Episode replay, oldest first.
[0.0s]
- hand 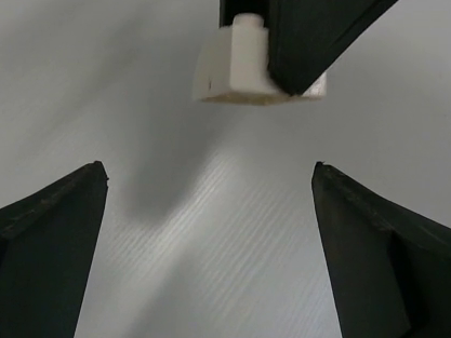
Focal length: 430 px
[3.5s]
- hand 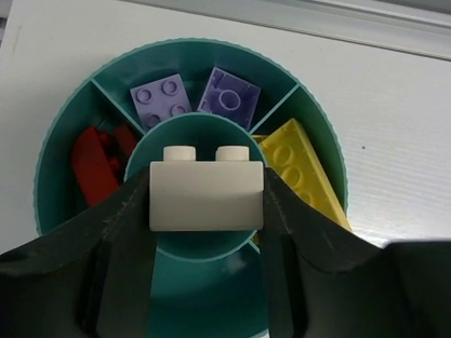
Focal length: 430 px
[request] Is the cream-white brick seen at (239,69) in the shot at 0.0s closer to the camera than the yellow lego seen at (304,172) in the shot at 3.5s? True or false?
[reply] true
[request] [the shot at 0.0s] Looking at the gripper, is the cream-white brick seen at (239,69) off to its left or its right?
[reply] right
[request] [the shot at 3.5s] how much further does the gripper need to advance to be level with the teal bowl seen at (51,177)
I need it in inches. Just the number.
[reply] 1.3
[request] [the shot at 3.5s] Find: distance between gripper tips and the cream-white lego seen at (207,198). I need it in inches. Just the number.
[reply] 0.8
